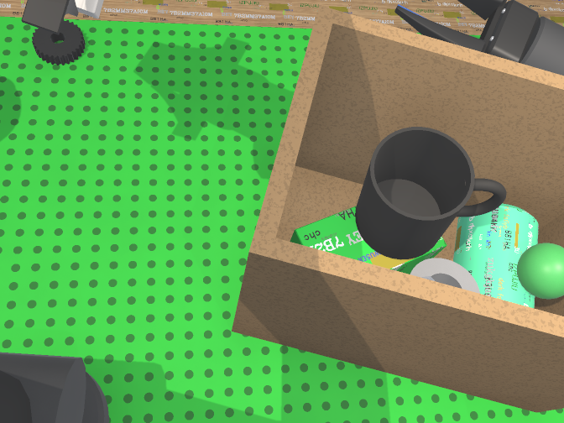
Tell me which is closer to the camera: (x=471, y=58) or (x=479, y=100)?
(x=471, y=58)

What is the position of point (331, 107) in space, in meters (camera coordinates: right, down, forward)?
(0.044, -0.092, 0.510)

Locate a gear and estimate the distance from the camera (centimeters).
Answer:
(62, 49), 62.6 centimeters

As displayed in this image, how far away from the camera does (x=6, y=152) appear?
1.920 ft

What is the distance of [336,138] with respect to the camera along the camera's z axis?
552 millimetres

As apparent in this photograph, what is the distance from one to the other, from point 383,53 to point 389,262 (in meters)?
0.180

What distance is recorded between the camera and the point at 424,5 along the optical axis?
1968 mm

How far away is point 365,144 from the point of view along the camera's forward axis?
55.0cm

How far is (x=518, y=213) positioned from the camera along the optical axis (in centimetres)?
54.0

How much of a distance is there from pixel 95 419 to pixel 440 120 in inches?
14.72

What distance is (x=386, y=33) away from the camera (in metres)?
0.423

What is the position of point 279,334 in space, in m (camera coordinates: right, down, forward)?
(-0.002, 0.108, 0.508)

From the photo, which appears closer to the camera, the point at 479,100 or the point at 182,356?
the point at 479,100

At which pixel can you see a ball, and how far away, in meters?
[547, 270], 0.475 meters

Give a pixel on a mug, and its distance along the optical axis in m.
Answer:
(418, 188), 0.529 m

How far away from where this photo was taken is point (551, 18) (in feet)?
6.635

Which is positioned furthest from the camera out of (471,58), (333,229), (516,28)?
(516,28)

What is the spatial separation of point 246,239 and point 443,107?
22.9 cm

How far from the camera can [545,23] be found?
55.8cm

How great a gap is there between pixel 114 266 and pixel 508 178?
381 millimetres
